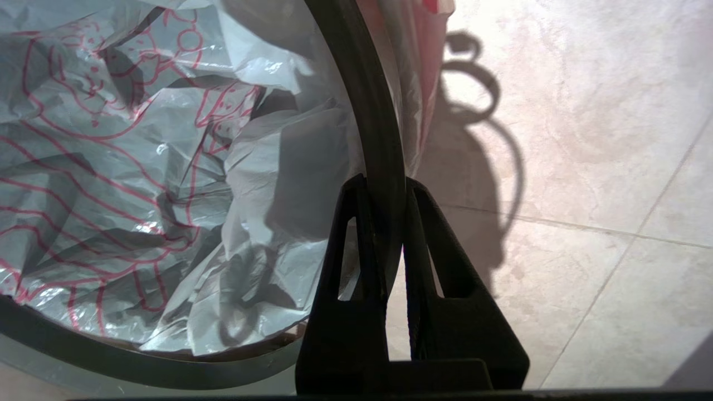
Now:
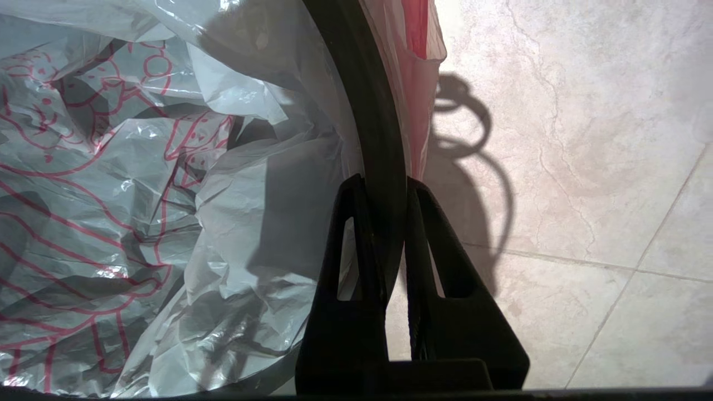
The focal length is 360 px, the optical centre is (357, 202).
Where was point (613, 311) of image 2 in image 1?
[613, 275]
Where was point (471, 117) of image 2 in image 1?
[479, 84]
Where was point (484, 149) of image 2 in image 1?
[492, 115]
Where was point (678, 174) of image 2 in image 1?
[683, 140]
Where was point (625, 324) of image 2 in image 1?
[624, 288]
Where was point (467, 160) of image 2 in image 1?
[475, 126]
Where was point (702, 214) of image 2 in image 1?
[704, 180]
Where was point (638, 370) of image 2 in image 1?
[635, 332]
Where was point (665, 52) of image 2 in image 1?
[676, 16]
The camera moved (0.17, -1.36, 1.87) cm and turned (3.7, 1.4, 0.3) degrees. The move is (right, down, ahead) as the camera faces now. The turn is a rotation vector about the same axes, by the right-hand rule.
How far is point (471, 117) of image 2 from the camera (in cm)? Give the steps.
Same point in image 1: (479, 84)
Lens distortion: small
Without the rotation = (479, 84) rotated by (-3.7, -1.4, -0.3) degrees = (467, 109)
Disparity in y = 109 - 117 = -8 px, too small to triangulate
Depth: about 35.6 cm
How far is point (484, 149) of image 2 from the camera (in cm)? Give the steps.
Same point in image 1: (492, 115)
Lens distortion: small
Without the rotation = (492, 115) rotated by (-3.7, -1.4, -0.3) degrees = (480, 139)
Disparity in y = 139 - 149 = -10 px
Pixels from centre = 139 - 202 = -63 px
Depth = (focal length * move down - pixels from centre * move ahead) / disparity = (360 * (-1.36) - (-63) * 1.87) / (-10) = (-489.6 - (-117.81)) / (-10) = -371.79 / (-10) = 37.2 cm
